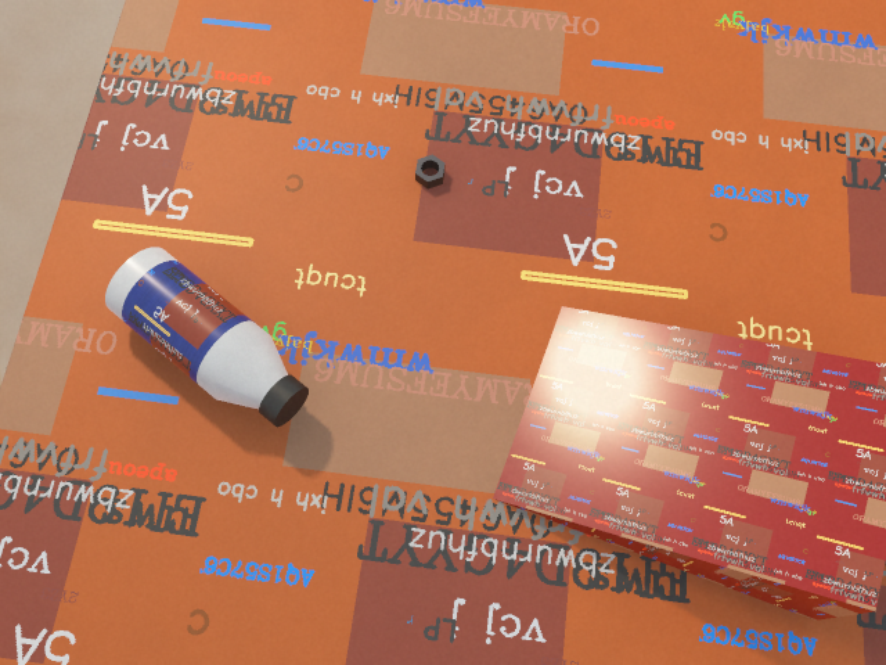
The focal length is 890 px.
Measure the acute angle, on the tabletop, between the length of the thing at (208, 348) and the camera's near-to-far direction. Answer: 51°
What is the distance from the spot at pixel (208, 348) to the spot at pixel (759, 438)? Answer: 0.323 meters
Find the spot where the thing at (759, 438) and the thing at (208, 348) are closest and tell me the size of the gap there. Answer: 0.129 meters
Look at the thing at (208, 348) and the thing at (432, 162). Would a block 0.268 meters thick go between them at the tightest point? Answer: no
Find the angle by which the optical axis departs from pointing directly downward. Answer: 21°
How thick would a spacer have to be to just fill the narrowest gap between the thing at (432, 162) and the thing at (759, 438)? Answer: 0.122 meters
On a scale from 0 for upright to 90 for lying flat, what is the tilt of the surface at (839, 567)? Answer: 69°
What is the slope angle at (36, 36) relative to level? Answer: 90°
